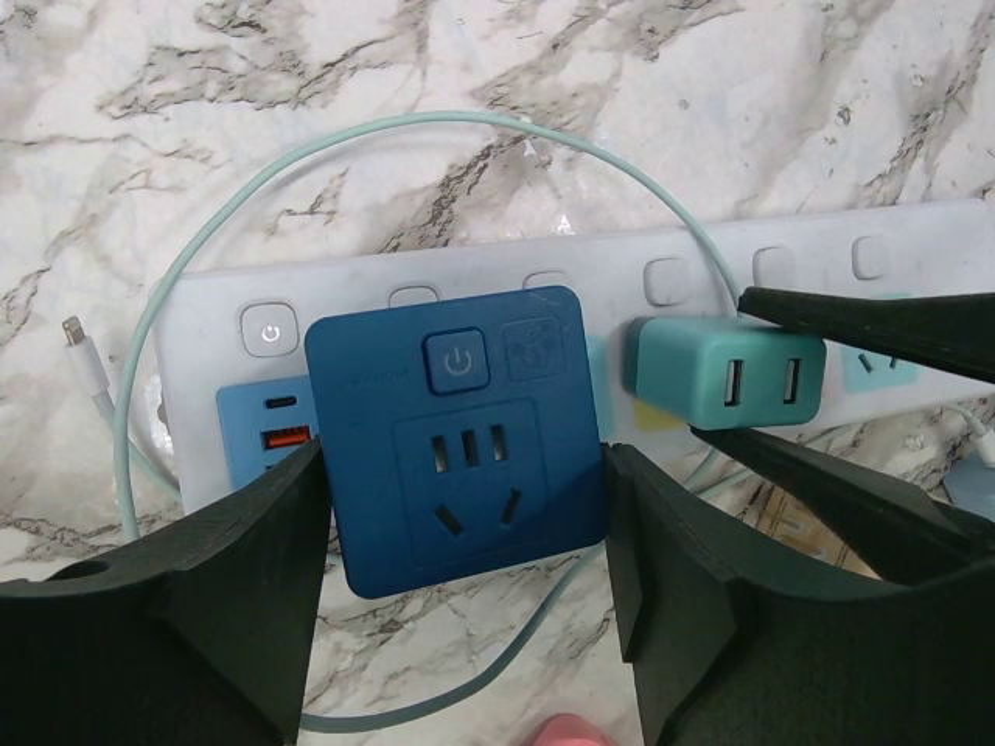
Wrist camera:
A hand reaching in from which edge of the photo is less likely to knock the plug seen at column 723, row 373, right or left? Left.
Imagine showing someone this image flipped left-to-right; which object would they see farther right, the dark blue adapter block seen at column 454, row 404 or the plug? The dark blue adapter block.
